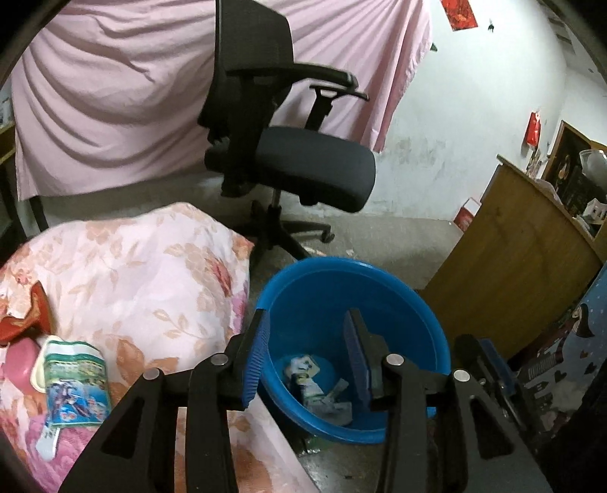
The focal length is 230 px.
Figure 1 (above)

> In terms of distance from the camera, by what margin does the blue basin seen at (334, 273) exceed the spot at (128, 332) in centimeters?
20.9
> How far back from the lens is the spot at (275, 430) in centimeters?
17.3
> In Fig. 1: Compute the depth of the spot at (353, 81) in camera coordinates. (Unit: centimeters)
26.5
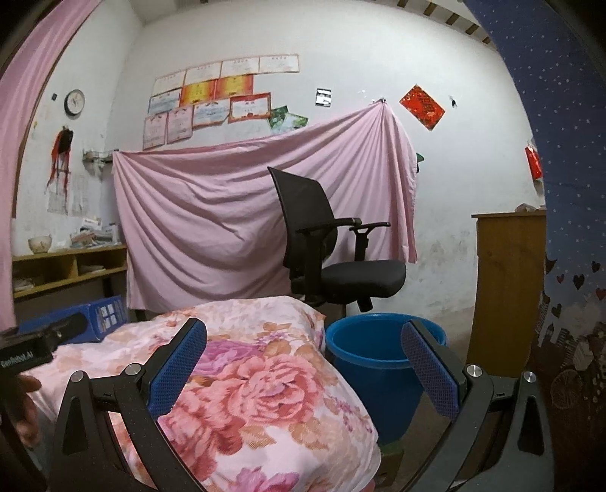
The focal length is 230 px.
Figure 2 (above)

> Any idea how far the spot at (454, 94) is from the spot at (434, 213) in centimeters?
120.8
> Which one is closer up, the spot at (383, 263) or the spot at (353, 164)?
spot at (383, 263)
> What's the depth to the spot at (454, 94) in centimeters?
134.9
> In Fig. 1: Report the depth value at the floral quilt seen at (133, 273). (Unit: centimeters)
17.4
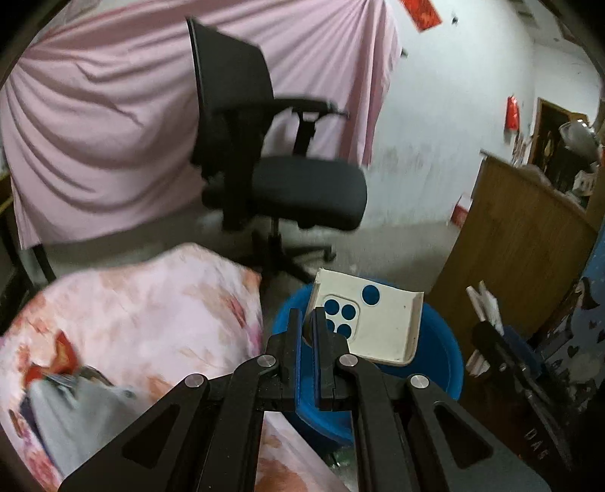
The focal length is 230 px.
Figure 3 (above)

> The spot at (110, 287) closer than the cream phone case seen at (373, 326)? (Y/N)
N
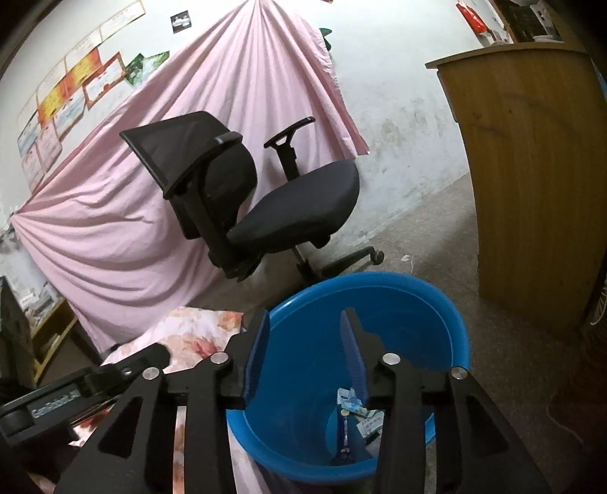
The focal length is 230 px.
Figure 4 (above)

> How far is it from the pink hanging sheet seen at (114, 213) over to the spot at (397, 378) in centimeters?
117.0
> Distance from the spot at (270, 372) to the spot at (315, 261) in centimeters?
87.1
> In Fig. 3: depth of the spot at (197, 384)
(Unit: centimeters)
6.4
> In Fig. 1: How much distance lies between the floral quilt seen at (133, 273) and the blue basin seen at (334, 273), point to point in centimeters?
26.7
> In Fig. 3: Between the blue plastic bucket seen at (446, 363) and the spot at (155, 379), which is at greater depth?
blue plastic bucket seen at (446, 363)
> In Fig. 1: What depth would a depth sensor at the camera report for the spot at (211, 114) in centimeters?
42.5
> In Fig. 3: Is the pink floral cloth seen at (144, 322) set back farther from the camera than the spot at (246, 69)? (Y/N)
N
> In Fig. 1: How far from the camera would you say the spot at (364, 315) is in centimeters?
37.5
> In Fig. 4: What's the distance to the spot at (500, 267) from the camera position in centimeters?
46.6
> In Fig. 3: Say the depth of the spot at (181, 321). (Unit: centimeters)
19.2
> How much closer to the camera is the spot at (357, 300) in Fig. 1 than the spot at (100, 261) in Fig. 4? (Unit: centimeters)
45.2
